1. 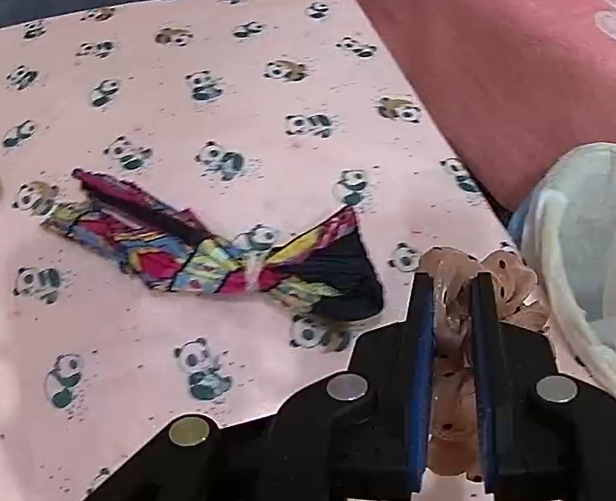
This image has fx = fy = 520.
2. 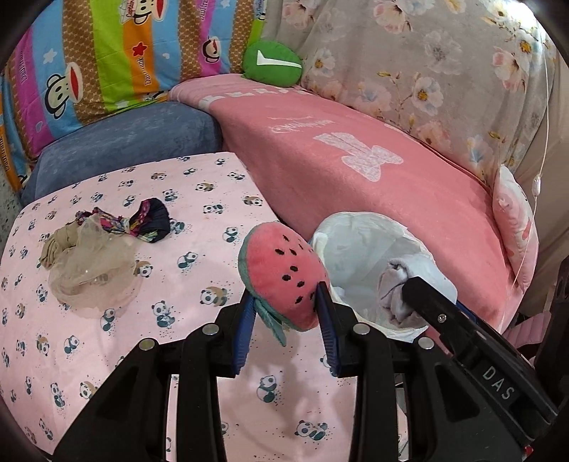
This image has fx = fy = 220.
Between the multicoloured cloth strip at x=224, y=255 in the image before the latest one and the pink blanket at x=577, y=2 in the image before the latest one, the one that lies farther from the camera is the pink blanket.
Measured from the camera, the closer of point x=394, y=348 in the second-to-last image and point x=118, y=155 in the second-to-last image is point x=394, y=348 in the second-to-last image.
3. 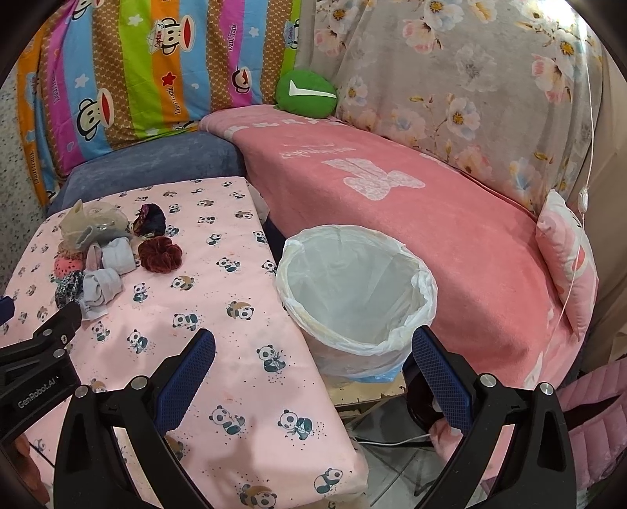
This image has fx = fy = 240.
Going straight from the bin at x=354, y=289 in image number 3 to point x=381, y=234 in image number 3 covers 146 mm.
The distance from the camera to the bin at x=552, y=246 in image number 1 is 310 mm.
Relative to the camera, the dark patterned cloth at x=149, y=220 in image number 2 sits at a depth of 278 mm.
